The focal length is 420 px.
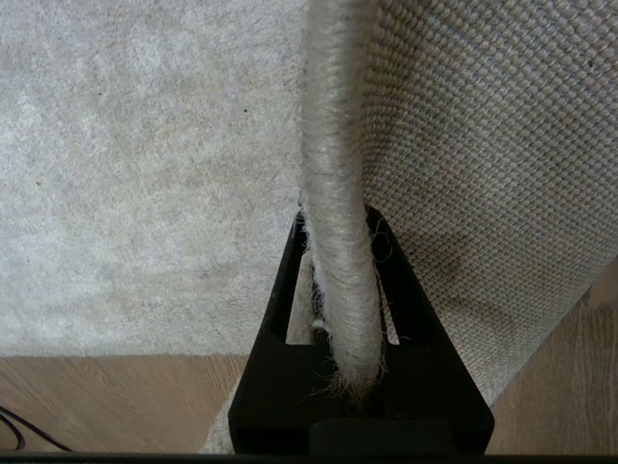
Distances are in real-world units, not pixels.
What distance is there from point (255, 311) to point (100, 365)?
0.759ft

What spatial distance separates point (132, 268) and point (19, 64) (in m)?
0.17

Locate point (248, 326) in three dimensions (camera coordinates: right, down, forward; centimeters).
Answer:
(-5.1, 8.3, 37.0)

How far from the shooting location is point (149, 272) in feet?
1.15

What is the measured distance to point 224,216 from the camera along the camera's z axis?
0.987 feet

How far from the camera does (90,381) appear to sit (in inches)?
19.40

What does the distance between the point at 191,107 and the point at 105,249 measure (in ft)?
0.53

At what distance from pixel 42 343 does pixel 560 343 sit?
52.3 cm

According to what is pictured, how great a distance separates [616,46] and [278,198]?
19.2 cm

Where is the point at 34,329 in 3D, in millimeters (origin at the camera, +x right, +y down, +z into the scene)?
(-291, 104, 442)

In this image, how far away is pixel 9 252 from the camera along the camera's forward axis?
371 mm

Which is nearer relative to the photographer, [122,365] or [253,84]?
[253,84]

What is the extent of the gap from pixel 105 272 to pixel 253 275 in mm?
137

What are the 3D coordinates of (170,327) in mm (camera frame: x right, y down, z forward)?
(-128, 89, 392)

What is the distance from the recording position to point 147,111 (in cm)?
26.2

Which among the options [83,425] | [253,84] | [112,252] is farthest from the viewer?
[83,425]

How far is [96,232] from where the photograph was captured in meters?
0.34

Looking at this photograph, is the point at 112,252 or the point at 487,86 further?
the point at 112,252

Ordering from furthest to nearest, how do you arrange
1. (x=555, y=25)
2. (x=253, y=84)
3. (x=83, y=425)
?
(x=83, y=425) > (x=253, y=84) > (x=555, y=25)

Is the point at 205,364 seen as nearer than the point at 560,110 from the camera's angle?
No

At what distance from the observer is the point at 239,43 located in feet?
0.74

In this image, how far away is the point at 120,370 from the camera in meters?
0.46

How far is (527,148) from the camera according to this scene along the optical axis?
0.16 meters
